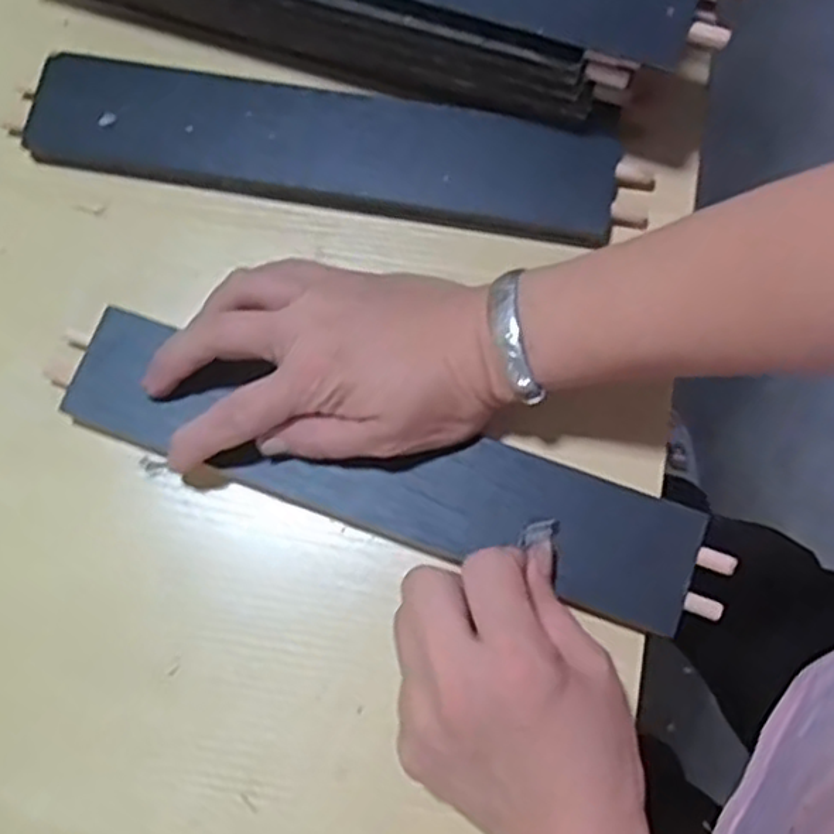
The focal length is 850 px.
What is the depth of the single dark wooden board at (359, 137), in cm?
42.0
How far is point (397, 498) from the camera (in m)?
0.366
